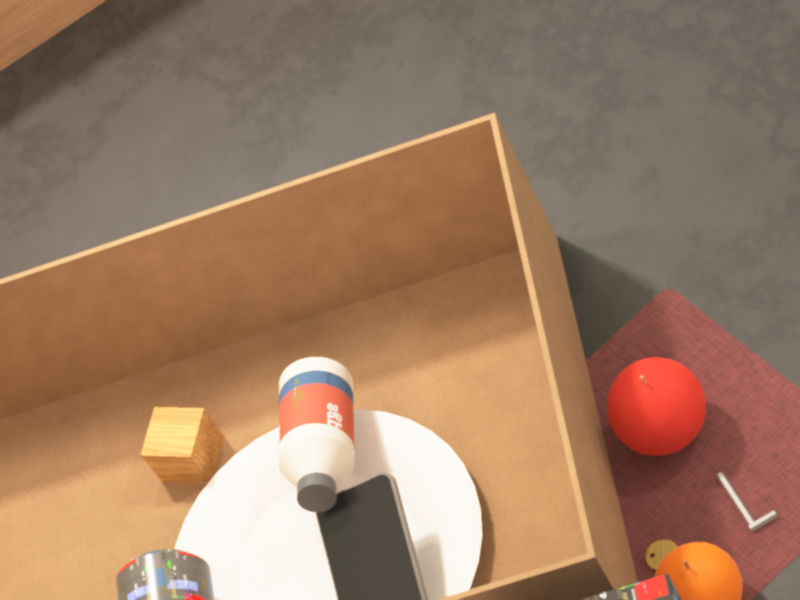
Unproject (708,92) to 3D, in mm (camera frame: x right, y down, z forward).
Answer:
(252, -169, 2362)

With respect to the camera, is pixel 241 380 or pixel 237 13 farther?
pixel 237 13

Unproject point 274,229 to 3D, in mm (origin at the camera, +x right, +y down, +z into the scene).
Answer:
(-98, -55, 2266)

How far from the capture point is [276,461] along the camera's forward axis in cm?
228.5

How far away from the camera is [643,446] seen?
2155 millimetres

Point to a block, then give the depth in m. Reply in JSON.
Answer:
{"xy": [182, 445], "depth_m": 2.282}

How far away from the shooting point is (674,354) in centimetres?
223.6

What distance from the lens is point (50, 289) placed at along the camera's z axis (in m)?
2.283

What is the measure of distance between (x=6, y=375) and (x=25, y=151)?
0.932 feet

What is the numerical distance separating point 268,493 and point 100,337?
0.645 ft

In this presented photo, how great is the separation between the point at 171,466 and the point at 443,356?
0.764 ft

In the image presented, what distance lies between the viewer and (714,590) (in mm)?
2057

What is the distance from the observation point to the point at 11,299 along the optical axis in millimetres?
2286

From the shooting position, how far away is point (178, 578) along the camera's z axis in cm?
217.0

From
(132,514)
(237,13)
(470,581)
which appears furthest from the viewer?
(237,13)

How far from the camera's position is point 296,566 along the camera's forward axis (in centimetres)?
223.5

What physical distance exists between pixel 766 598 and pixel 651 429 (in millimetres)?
151

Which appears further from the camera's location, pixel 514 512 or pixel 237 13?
pixel 237 13
